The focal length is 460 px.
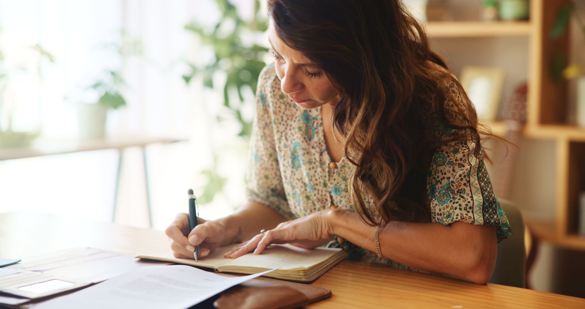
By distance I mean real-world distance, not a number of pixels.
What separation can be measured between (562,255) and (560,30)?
1198 mm

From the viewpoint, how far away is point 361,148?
0.95m

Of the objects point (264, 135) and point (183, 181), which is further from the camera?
point (183, 181)

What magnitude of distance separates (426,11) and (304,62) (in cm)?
189

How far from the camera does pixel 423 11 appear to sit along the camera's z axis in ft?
8.34

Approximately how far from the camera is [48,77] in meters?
2.08

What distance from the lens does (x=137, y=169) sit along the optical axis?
267 centimetres

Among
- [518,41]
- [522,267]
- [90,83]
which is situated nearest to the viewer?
[522,267]

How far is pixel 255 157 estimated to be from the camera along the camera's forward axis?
1.36m

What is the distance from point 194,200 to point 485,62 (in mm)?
2182

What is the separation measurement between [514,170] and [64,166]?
2419mm

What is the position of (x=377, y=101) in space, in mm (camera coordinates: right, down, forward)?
(175, -109, 932)

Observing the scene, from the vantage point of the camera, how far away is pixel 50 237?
1.12m

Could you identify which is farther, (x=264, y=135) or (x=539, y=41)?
(x=539, y=41)

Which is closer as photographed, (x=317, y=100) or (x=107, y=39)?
(x=317, y=100)

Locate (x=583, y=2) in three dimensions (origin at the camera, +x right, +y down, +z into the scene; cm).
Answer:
(148, -77, 231)

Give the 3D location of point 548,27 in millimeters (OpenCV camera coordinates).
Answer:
(1242, -614, 2213)

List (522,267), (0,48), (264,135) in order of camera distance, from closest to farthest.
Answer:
(522,267), (264,135), (0,48)

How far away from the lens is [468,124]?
3.13 feet

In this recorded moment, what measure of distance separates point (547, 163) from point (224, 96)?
1868 millimetres

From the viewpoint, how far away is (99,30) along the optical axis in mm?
2344

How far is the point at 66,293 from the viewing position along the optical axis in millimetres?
754

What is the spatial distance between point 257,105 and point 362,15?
511 millimetres
